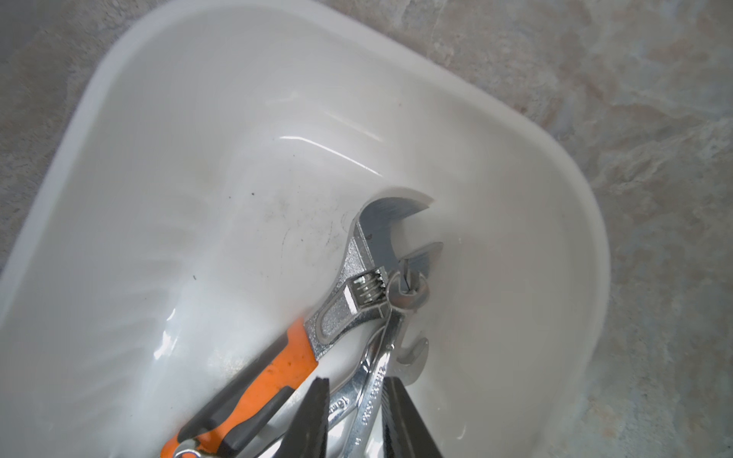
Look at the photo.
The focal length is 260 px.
How big is the sideways gap from the hand to the large adjustable wrench at (230, 420), and which way?
[1] left by 6.2 centimetres
[2] right by 6.2 centimetres
Answer:
[1] left by 6.2 centimetres
What is the remaining forward travel for the fingers to reach the large adjustable wrench at (230, 420)?
Answer:
1.0 centimetres
How much should the hand move up or down, in its own frame, to line up with the large adjustable wrench at (230, 420)?
[1] up by 4.0 centimetres
[2] down by 4.0 centimetres
Answer:
[2] down by 4.0 centimetres
